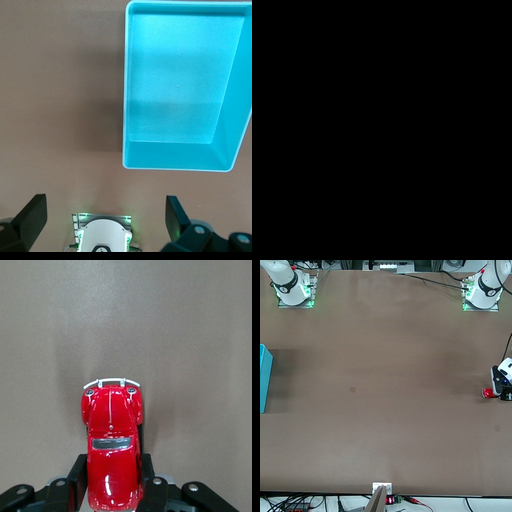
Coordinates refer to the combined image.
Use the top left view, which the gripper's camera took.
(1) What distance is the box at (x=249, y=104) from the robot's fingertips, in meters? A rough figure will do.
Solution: 0.35 m
